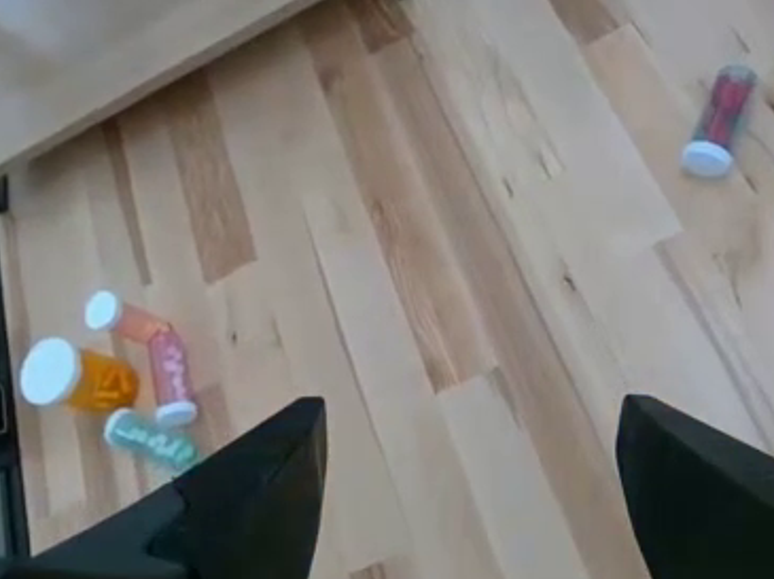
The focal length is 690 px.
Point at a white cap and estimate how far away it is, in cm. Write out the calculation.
Pixel: (51, 367)
Edges: (35, 403), (66, 342)
Apparent size = sqrt((66 - 35)**2 + (403 - 342)**2) = 68 px
True size ~ 4.3 cm
Distance from the camera = focal length * true size / apparent size = 690 * 4.3 / 68 = 43.6 cm
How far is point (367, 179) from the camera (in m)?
0.487
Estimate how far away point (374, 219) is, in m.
0.476
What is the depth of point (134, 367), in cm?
50.6
